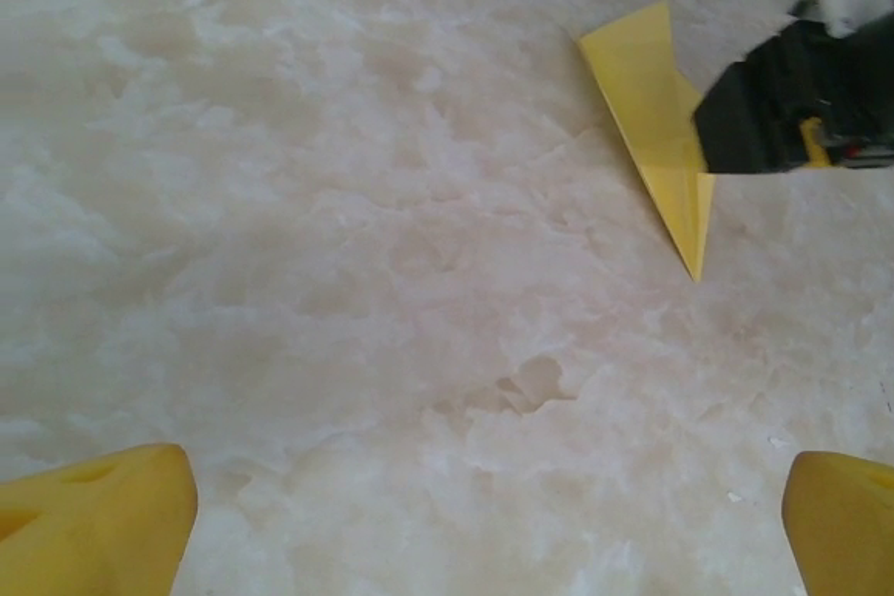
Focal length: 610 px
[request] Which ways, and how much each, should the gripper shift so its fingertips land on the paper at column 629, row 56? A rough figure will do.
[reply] Travel 4 inches right, 0 inches up and 15 inches forward.
